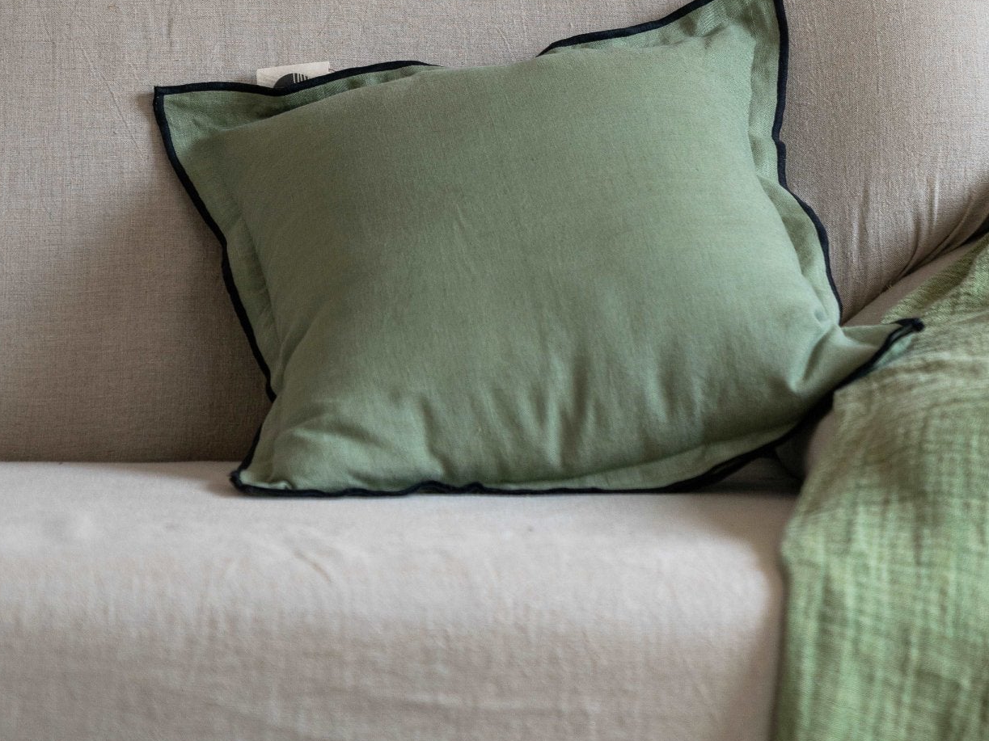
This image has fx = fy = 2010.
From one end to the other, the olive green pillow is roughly 0.4 meters.
